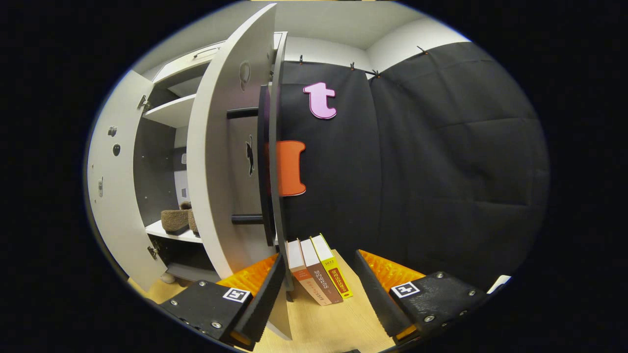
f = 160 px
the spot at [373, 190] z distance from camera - 90.0 centimeters
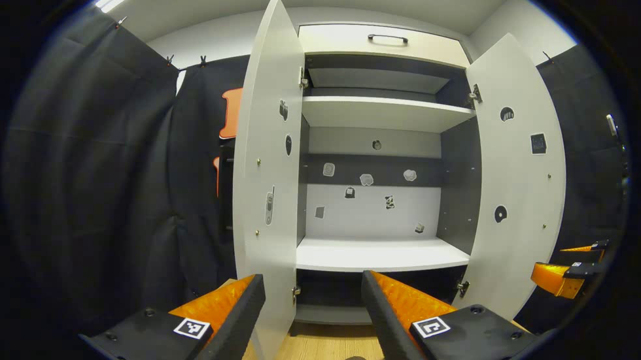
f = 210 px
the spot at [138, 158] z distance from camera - 70.7 centimeters
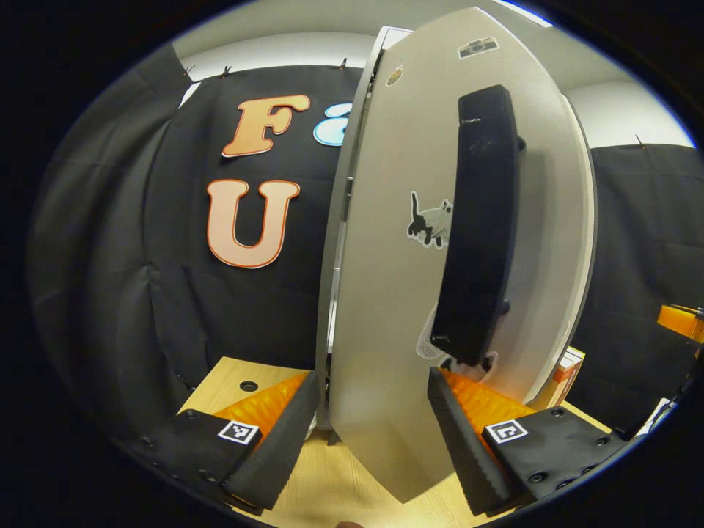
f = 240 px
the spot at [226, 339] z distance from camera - 74.2 centimeters
